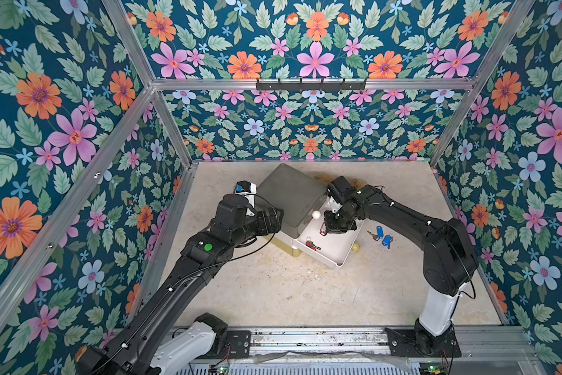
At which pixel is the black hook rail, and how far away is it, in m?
(300, 85), 0.942 m
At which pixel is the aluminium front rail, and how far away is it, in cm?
(286, 353), 73.8 cm
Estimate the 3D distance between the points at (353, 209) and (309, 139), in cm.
59.4
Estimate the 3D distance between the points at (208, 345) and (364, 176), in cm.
90.6
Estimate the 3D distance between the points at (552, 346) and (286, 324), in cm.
73.2
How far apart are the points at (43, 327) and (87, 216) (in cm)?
26.5
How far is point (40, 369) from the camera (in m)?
0.57
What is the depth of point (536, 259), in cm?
74.4
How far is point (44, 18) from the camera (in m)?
0.58
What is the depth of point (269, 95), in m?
1.01
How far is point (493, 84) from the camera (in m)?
0.90
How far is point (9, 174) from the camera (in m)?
0.51
